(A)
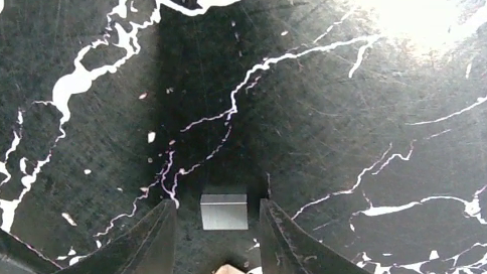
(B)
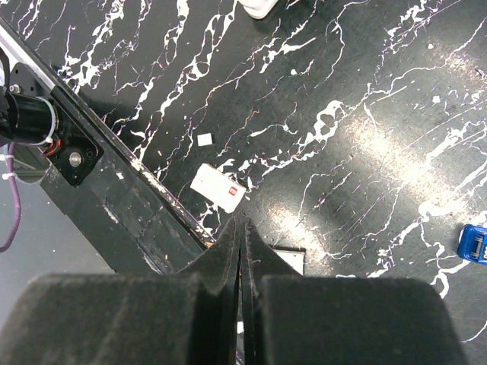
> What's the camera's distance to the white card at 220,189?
12.7 in.
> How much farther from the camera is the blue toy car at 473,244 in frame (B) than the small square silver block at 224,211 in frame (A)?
4.1 in.
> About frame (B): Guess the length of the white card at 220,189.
2.2 in.
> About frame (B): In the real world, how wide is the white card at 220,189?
1.3 in.
